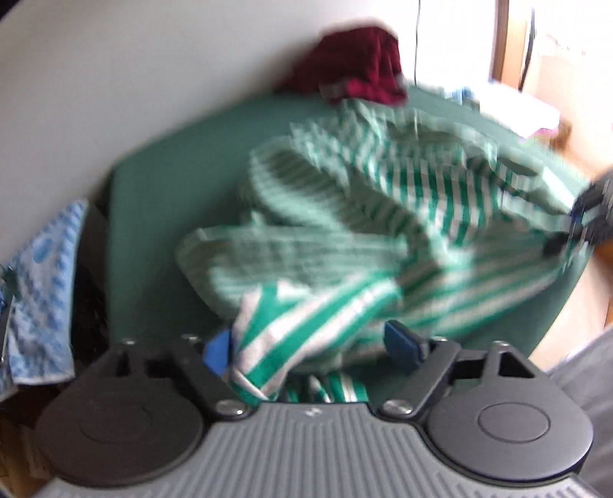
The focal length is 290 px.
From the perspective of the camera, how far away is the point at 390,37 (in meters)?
0.500

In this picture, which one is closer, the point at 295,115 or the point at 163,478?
the point at 163,478

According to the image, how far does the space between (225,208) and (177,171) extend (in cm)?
18.8

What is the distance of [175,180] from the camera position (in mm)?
442

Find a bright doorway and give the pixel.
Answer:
(536, 57)

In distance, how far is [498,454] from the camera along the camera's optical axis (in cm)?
3.8

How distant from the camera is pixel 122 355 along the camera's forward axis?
3.13 inches

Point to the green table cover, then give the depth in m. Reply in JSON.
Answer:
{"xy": [172, 199], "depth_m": 0.404}

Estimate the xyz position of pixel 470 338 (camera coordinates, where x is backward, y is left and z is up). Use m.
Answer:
(-0.200, -0.128, -0.065)

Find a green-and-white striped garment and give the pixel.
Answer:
(383, 214)

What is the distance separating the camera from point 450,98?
1.762ft

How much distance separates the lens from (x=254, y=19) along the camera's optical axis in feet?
1.517

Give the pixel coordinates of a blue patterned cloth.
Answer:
(41, 290)

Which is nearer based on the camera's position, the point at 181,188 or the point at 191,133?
the point at 181,188

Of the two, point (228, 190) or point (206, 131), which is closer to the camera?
point (228, 190)

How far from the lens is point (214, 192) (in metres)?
0.394

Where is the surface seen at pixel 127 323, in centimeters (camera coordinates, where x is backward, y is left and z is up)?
(-27.2, 21.5, -7.5)

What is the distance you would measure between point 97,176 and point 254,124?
0.408 m

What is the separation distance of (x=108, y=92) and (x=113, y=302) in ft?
1.543

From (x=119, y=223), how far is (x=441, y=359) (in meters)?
0.492

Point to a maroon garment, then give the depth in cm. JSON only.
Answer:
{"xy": [356, 61], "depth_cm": 53.5}

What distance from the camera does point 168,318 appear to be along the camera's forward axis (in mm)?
270
